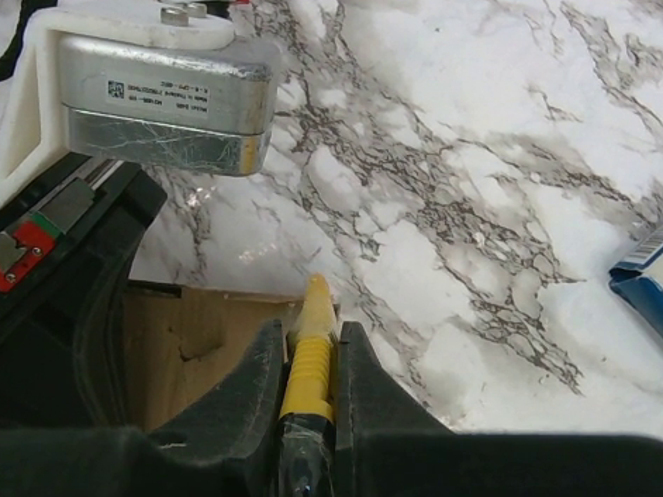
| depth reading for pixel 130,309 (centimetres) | 22.4 |
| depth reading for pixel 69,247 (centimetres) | 13.0 |
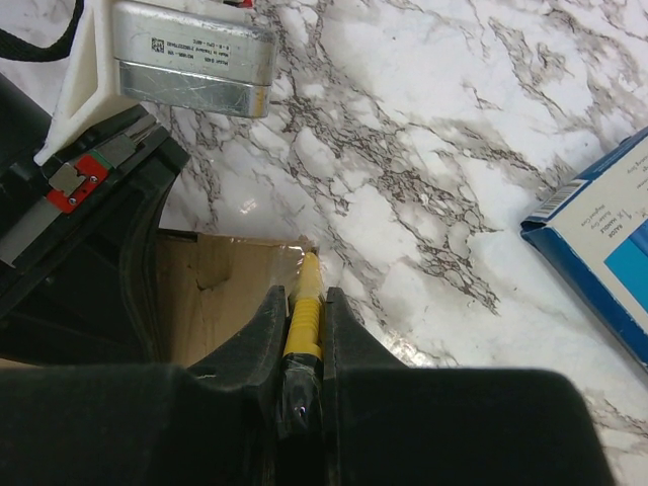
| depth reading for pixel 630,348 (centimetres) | 25.1 |
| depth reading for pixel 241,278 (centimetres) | 20.8 |
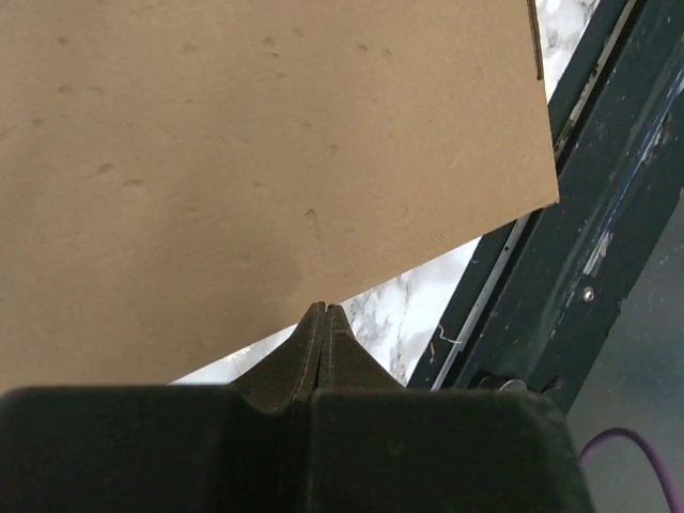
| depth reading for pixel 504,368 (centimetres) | 31.5 |
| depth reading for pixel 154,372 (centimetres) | 15.9 |
